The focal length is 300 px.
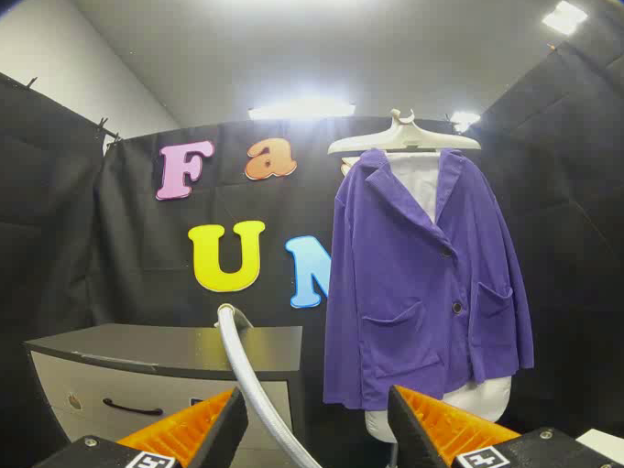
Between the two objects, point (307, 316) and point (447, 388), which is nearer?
point (447, 388)

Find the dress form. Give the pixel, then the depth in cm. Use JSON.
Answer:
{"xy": [487, 397], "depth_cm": 46.3}

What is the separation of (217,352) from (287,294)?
653 millimetres

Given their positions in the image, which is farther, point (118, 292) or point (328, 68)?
point (328, 68)

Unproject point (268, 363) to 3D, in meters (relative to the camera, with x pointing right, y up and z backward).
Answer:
(-0.065, -0.214, -0.396)

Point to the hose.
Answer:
(262, 401)

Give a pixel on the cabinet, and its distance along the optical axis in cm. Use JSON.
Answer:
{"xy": [196, 382], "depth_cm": 35.9}

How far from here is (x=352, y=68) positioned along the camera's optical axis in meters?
2.291

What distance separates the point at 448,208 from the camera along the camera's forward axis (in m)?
0.589

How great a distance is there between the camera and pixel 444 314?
1.704ft

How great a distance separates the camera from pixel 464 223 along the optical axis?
0.576 metres

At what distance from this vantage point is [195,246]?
45.08 inches

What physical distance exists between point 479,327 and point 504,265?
6.25 inches

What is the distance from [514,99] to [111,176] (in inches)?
71.58

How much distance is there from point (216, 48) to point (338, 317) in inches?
95.49

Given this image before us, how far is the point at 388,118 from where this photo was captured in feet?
4.467

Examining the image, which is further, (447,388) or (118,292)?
(118,292)

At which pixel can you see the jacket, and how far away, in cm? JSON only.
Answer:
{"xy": [423, 290], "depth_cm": 55.1}

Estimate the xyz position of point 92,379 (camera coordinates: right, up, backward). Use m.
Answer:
(-0.382, -0.271, -0.353)

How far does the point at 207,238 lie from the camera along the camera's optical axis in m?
1.160

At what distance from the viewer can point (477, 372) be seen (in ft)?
1.534
